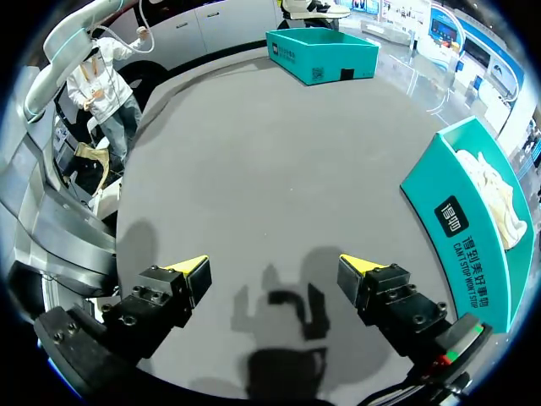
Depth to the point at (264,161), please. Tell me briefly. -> The camera is 13.5 inches from the point at (264,161).
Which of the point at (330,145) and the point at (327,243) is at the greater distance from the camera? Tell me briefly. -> Looks like the point at (330,145).
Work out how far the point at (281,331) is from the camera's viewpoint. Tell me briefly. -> 7.7 inches or so.
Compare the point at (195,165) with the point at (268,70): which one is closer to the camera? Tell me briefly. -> The point at (195,165) is the nearer one.
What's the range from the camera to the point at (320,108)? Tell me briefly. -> 16.2 inches, roughly.
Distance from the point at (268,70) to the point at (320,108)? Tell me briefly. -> About 13.1 inches apart.
